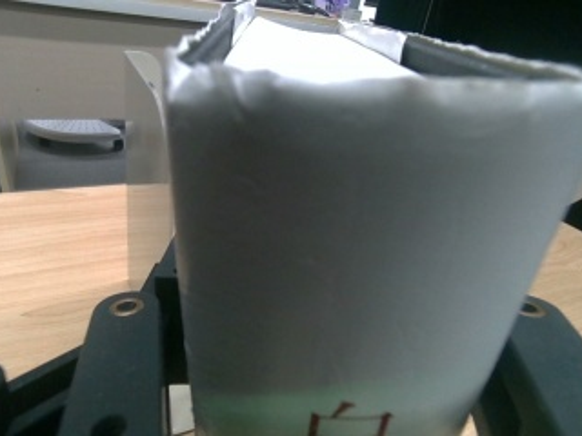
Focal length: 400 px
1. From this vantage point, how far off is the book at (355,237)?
4.8 cm
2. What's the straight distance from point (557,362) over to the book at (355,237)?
4.2 cm
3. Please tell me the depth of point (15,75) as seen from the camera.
114.1 cm
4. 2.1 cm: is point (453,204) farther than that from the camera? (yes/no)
Yes
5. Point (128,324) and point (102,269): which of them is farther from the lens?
Point (102,269)
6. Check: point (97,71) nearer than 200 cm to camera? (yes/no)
Yes
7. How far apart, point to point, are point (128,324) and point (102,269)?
26.9 cm
